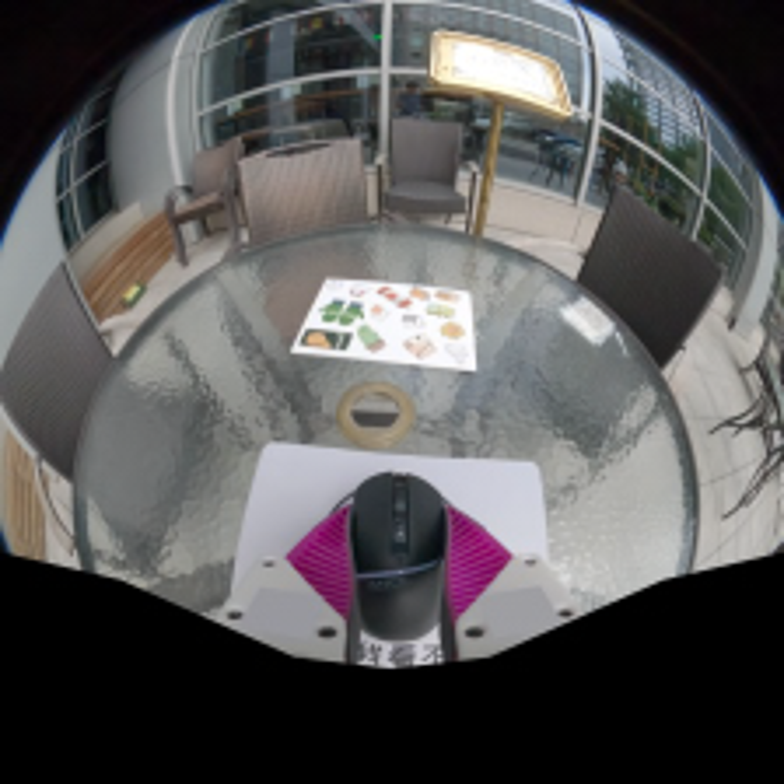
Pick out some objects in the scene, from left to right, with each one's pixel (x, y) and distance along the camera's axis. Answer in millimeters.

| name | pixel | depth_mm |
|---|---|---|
| brown wicker chair | [208, 187] | 1862 |
| white mouse pad | [295, 488] | 255 |
| brown wicker chair | [309, 187] | 973 |
| white sticker sheet | [348, 320] | 385 |
| beige tape roll | [383, 439] | 286 |
| brown wicker chair | [425, 155] | 1738 |

